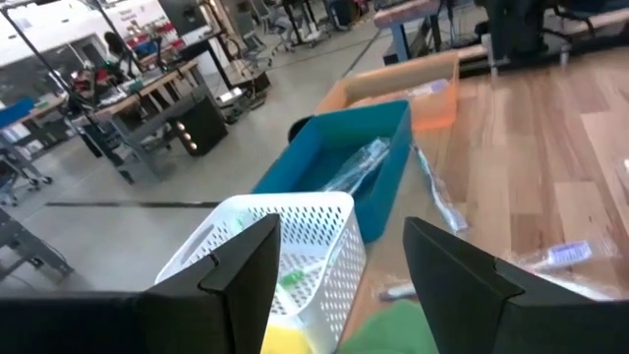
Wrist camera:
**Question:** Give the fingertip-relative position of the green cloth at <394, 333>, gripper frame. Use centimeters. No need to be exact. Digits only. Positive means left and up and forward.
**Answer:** [-6, -17, 12]

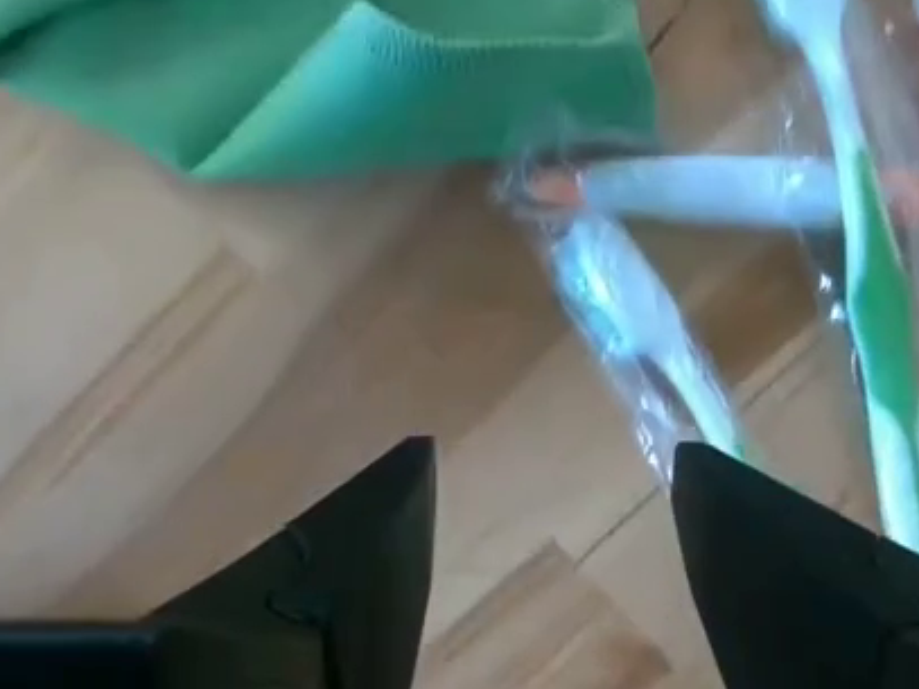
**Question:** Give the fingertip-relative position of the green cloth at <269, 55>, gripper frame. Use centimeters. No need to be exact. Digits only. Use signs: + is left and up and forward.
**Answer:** [5, 6, 6]

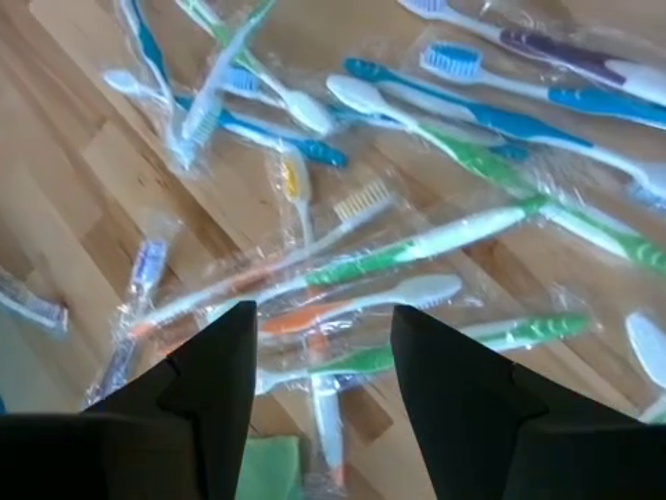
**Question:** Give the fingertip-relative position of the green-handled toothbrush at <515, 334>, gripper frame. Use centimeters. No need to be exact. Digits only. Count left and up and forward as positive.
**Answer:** [-10, -5, 9]

